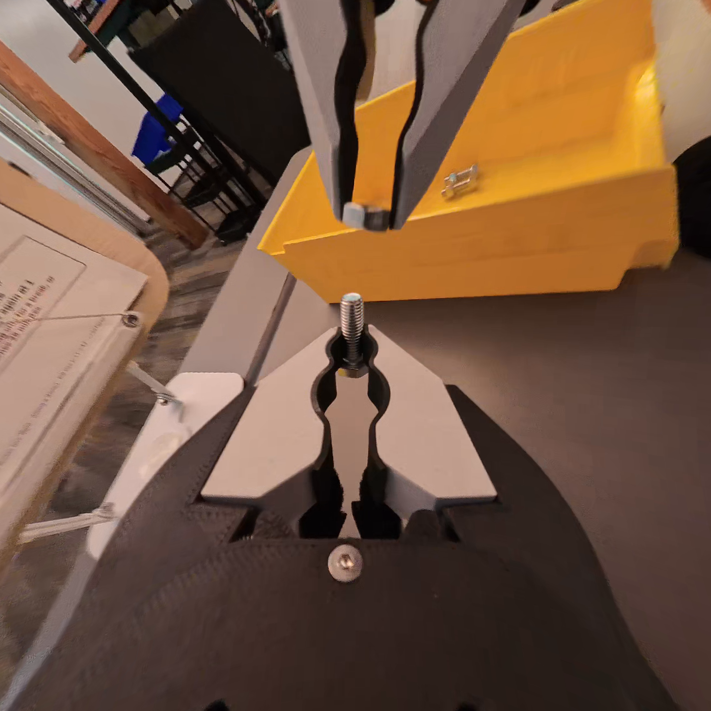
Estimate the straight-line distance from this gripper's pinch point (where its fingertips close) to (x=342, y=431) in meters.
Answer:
0.138

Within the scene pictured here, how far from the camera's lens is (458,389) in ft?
0.308

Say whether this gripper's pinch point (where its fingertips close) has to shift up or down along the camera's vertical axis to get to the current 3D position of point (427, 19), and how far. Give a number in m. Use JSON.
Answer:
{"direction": "up", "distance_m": 0.075}

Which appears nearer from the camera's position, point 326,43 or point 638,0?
point 326,43

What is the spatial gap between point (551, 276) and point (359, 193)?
0.283 m

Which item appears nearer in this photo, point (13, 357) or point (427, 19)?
point (427, 19)

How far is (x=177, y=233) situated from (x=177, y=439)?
2.912 m

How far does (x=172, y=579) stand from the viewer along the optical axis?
0.048 metres

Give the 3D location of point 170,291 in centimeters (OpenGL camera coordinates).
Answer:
(-161.4, 56.1, -260.2)

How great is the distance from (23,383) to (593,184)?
0.367 metres

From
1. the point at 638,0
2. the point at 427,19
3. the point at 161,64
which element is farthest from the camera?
the point at 161,64

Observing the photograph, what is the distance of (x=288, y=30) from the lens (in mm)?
90

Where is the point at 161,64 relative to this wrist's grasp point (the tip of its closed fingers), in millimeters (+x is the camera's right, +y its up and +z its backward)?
(-412, 605, -482)

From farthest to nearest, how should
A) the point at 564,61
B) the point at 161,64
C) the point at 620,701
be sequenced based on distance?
the point at 161,64, the point at 564,61, the point at 620,701

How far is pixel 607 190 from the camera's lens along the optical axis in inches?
5.76

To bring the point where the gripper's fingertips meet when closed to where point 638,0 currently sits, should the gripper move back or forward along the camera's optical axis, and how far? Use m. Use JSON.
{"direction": "forward", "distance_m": 0.064}

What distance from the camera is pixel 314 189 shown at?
0.337 m

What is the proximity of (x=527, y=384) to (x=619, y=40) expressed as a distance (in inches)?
11.13

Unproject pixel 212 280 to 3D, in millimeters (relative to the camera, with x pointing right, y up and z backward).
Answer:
(-1093, 572, -2285)

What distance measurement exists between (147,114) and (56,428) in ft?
7.299

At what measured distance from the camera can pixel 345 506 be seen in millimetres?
229

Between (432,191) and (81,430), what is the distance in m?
0.420

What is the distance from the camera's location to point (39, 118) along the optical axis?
1926 millimetres

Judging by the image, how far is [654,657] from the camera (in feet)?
0.431

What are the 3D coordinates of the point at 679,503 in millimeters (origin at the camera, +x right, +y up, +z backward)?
(163, -75, -150)

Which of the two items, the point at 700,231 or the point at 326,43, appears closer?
the point at 326,43

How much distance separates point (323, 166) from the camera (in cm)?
10.7
